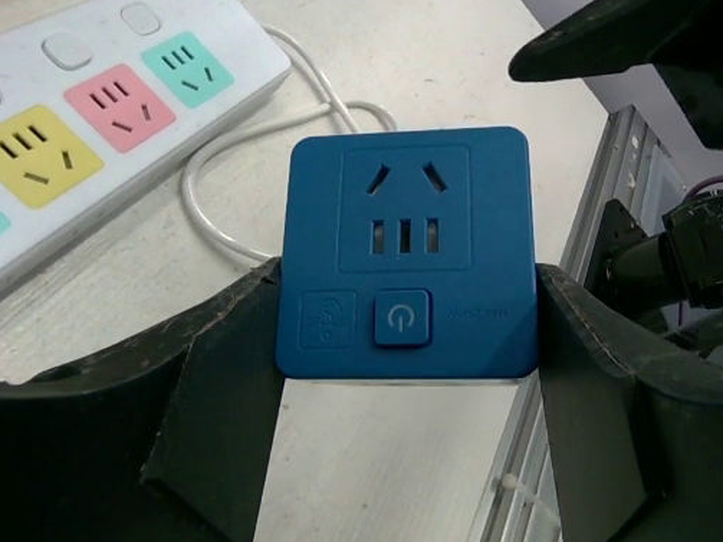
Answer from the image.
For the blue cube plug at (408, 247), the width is 5.7cm.
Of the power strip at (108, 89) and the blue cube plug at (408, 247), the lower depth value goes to the blue cube plug.
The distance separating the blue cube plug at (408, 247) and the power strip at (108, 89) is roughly 18.9cm.
